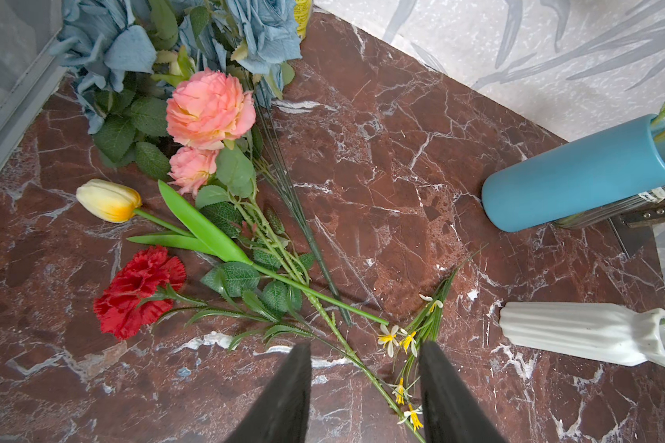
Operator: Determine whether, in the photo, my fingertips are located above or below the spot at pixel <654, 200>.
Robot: below
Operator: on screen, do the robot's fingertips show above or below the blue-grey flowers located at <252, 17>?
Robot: below
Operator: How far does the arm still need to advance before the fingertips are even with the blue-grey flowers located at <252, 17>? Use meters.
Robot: approx. 0.199 m
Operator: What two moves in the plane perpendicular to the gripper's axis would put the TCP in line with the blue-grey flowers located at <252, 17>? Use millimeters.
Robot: 94 mm left / 121 mm up
